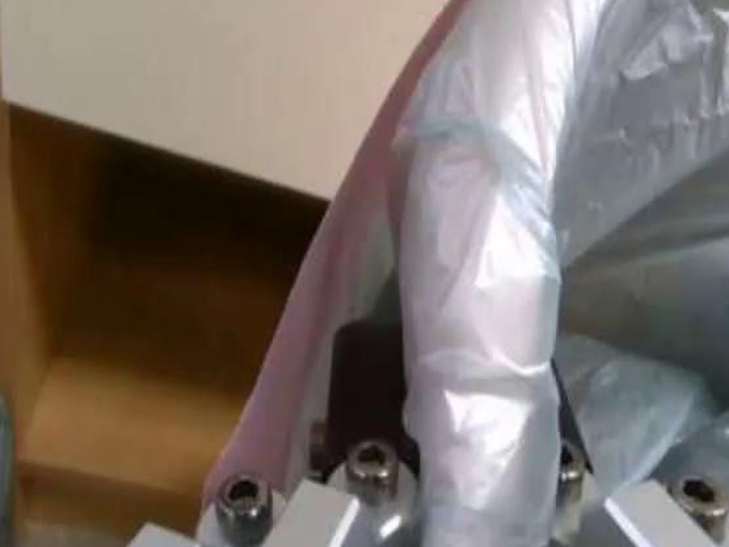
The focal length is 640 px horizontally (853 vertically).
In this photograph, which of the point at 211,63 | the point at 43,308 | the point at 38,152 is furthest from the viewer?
the point at 43,308

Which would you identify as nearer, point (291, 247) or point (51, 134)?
point (51, 134)

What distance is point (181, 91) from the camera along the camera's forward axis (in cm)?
27.5

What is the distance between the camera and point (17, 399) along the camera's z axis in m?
0.385

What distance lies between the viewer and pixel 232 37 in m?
0.264

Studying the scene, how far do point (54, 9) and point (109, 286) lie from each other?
28.3 centimetres

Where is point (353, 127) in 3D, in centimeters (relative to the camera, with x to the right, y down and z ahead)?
(-0.5, -4.8, 28.7)

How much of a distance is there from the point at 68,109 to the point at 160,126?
3.8 centimetres

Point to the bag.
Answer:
(656, 152)

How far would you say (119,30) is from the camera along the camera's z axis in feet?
0.856

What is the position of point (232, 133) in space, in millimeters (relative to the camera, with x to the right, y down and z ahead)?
(-58, -46, 285)

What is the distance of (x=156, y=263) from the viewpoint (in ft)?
1.797

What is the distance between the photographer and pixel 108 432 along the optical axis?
0.433m

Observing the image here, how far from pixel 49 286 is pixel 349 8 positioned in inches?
10.27

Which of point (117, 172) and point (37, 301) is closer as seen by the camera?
point (37, 301)

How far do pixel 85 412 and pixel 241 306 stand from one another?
0.149 m

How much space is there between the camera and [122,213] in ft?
1.869

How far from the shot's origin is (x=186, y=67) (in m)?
0.269
